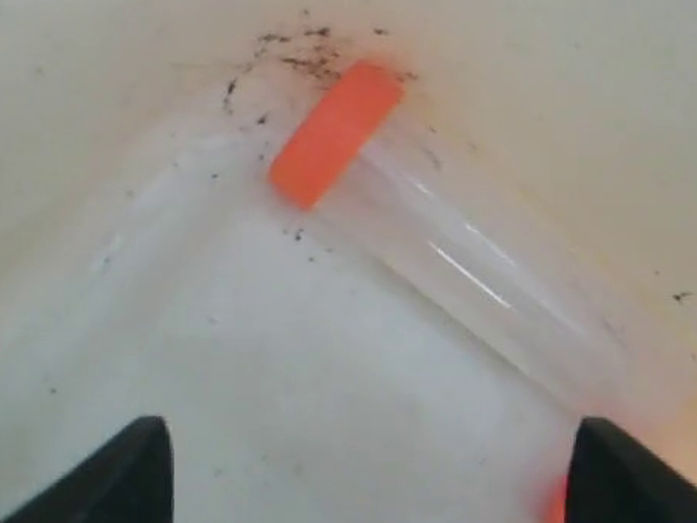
Depth to point [514, 335], please.
A) 0.126 meters B) 0.178 meters
B
Does point [208, 373] lie beyond 0.29 meters of the camera?
A) Yes B) No
B
From this vantage point, how far off is point [64, 245]?
A) 0.327 meters B) 0.167 meters
B
